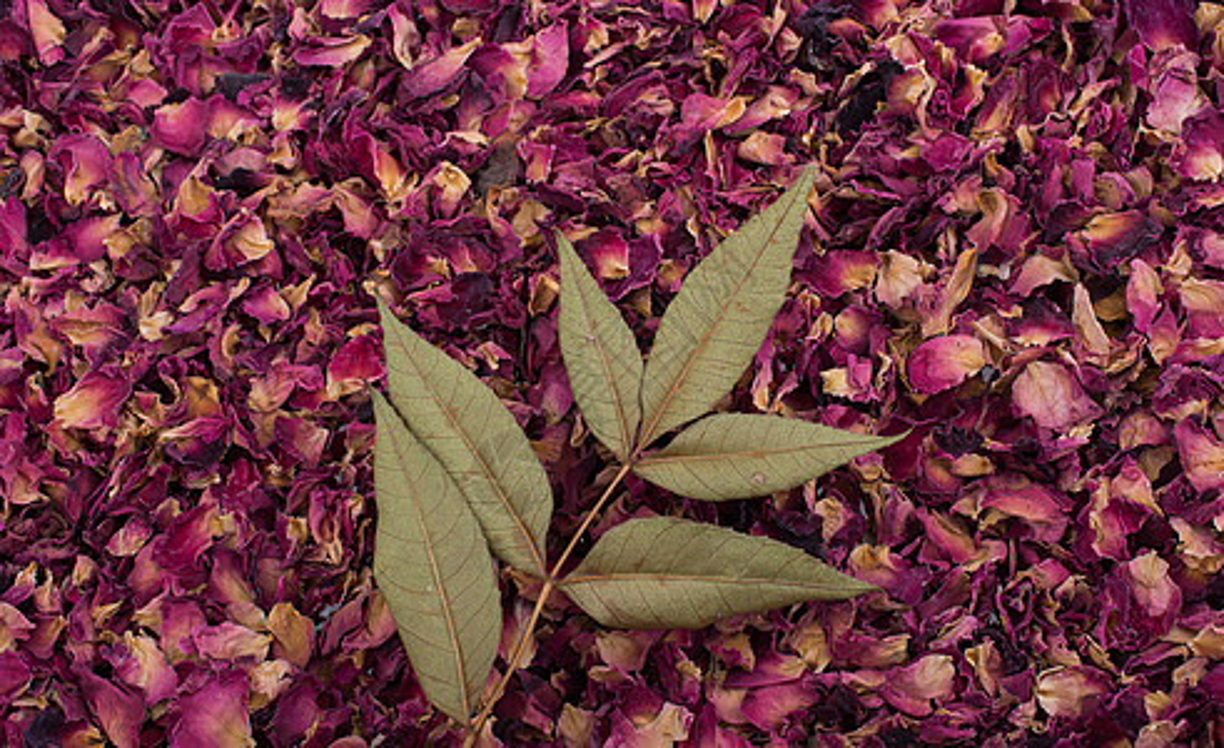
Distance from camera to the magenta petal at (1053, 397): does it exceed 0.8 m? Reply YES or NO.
NO.
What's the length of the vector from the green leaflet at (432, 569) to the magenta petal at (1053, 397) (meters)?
Roughly 0.138 m.
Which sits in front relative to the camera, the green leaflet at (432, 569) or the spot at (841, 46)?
The green leaflet at (432, 569).
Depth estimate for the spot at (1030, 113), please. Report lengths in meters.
Roughly 0.414 m.
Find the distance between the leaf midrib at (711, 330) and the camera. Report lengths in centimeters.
Roughly 37.0 cm.
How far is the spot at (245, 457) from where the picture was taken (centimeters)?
Roughly 39.4 cm.
